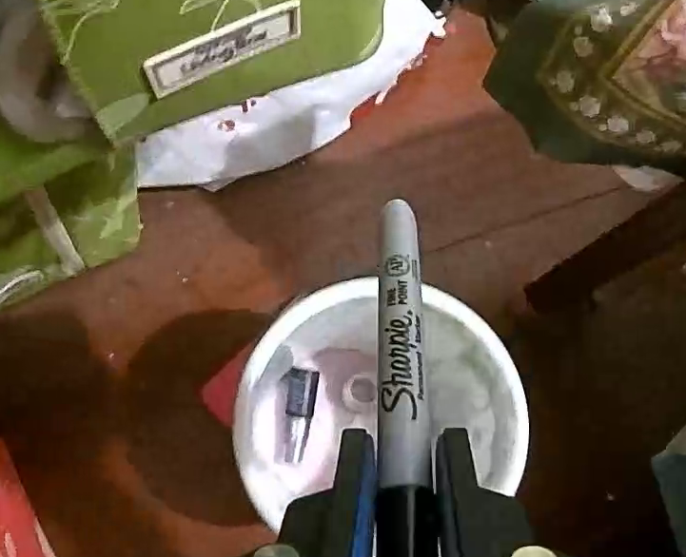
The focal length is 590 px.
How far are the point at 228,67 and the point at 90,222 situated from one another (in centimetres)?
30.2

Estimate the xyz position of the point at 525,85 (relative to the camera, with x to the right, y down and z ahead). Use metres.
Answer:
(0.096, -0.105, 0.291)

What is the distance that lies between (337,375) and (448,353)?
0.420 ft

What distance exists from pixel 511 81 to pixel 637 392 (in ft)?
1.412

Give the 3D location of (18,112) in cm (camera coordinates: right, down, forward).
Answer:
(-13.4, -6.8, 20.6)

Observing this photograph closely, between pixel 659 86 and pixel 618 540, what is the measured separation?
1.628 feet

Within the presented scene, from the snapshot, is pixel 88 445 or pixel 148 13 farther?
pixel 88 445

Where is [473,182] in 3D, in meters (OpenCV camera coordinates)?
(0.140, -0.105, 0.619)

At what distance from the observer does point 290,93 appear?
1.659 ft

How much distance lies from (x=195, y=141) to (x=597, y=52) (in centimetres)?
36.7

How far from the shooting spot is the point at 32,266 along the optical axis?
45.7cm

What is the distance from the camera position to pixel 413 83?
643 millimetres

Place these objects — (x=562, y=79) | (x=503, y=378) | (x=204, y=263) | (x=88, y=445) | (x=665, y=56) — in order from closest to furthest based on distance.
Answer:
1. (x=665, y=56)
2. (x=562, y=79)
3. (x=503, y=378)
4. (x=88, y=445)
5. (x=204, y=263)

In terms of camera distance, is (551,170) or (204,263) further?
(551,170)

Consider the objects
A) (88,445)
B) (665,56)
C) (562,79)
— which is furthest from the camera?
(88,445)

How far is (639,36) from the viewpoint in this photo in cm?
22.9

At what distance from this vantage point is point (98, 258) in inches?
19.94

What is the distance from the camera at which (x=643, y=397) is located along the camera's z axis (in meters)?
0.576

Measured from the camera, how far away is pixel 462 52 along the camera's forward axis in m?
0.667

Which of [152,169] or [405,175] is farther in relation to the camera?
[405,175]

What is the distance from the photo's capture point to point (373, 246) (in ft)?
1.915

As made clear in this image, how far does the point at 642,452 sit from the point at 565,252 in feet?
0.791

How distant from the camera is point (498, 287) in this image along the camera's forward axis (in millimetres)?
589
